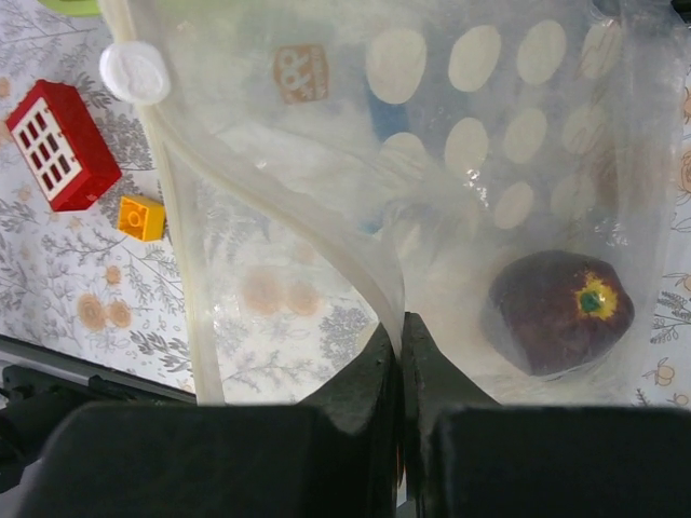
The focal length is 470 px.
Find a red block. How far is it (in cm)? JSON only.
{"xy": [55, 134], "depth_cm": 40.0}
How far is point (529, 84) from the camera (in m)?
0.28
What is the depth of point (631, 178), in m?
0.28
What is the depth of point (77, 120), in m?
0.41
